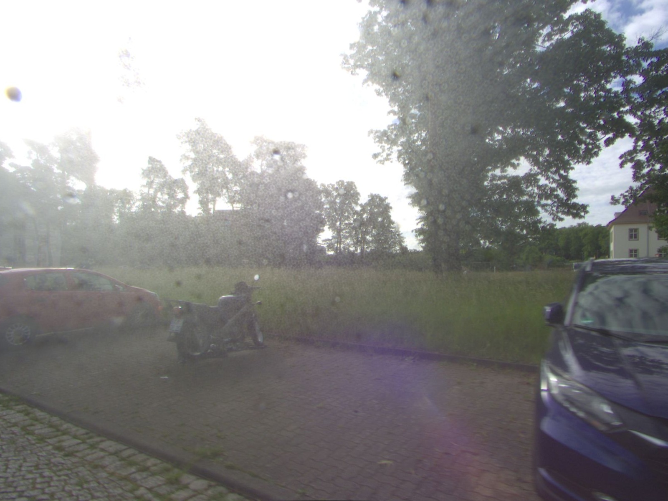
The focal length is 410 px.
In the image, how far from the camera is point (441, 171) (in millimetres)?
21776

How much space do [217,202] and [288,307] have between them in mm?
55130

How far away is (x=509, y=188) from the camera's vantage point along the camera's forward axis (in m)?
27.9

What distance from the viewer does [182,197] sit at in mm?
77367

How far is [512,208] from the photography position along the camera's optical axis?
25.3m

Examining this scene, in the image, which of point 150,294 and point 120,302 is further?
point 150,294

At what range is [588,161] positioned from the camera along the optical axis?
87.8 feet

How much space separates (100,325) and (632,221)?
92.2 meters

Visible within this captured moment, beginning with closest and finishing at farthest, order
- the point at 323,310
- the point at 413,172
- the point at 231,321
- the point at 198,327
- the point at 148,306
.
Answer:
the point at 198,327 < the point at 231,321 < the point at 323,310 < the point at 148,306 < the point at 413,172

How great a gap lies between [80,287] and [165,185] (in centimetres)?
7343

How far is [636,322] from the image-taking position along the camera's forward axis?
12.5 feet

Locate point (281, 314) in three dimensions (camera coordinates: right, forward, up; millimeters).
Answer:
(-1182, 9089, -1366)

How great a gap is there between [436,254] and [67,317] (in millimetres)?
17663

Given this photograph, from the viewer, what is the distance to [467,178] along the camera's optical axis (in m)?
22.3

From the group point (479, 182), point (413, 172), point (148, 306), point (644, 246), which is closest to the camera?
point (148, 306)

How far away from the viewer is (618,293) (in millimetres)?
3750

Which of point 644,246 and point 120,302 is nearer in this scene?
point 120,302

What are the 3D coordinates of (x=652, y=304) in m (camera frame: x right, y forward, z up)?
(3.39, 4.45, -0.56)

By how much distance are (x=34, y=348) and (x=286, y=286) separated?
4935 millimetres

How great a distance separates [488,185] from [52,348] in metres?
28.0

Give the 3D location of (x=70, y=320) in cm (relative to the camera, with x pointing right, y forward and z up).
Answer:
(-538, 820, -136)

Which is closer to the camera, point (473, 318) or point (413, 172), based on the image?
point (473, 318)

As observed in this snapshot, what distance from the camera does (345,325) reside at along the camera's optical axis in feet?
26.5
